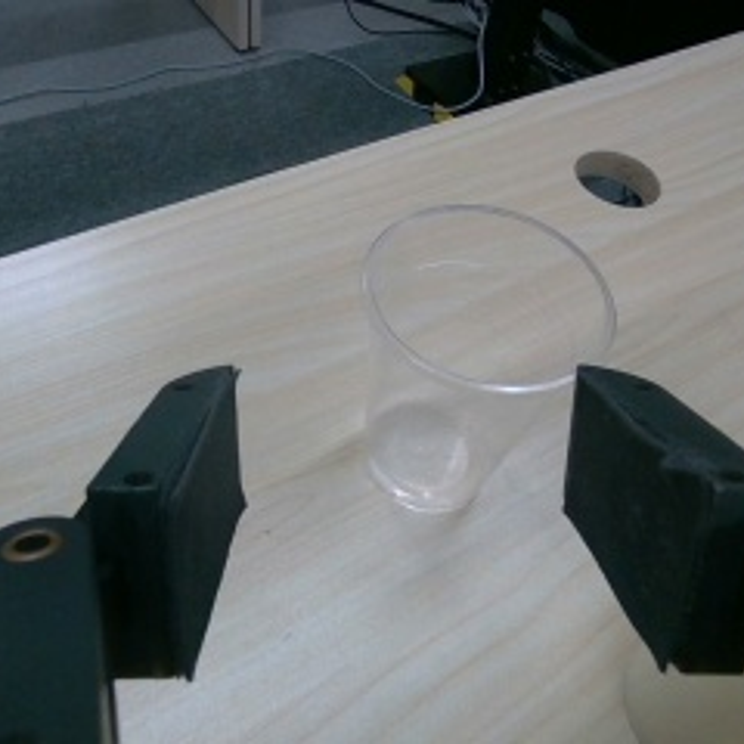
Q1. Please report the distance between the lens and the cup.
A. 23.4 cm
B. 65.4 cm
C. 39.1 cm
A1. A

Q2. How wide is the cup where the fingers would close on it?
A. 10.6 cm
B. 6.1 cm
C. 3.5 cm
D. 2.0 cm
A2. B

